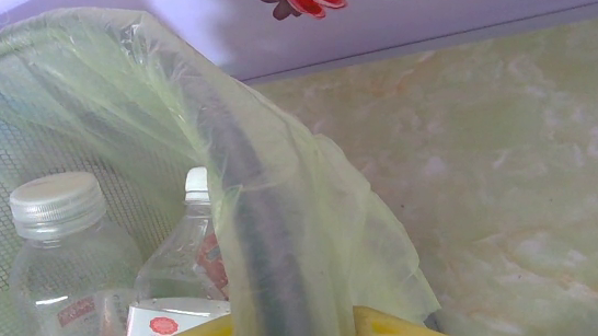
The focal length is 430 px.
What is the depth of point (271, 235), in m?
0.07
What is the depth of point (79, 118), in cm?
18.6
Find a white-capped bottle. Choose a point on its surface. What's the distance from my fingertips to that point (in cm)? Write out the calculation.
Where the fingertips would meet: pixel (302, 328), depth ≈ 9.3 cm
White-capped bottle: pixel (78, 262), depth ≈ 20.7 cm
Ahead = object depth - fingertip depth = 20.7 - 9.3 = 11.4 cm
Right of the fingertips ≈ -10.7 cm
Down from the fingertips ≈ 1.3 cm
Distance = √(ahead² + right² + down²) = √(11.4² + (-10.7)² + 1.3²) = 15.7 cm
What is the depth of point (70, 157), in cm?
21.2
